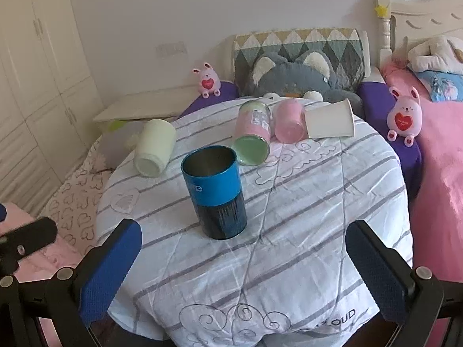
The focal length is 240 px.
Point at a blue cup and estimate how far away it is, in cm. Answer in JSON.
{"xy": [210, 207], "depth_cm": 27.8}
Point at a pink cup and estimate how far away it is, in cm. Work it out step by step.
Position in the image: (289, 122)
Opposite edges: (287, 99), (291, 143)
Span in the image = √((291 − 287)² + (143 − 99)²) = 44 px
Real span ≈ 8.9 cm
Distance = focal length × real span / span in the image = 240 × 8.9 / 44 = 48.5 cm
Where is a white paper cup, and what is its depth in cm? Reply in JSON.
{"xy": [333, 120], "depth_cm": 42.1}
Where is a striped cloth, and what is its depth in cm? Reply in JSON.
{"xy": [278, 293], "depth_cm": 23.2}
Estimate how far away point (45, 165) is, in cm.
146.4
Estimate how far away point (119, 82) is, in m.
1.820
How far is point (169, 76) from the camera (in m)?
1.661
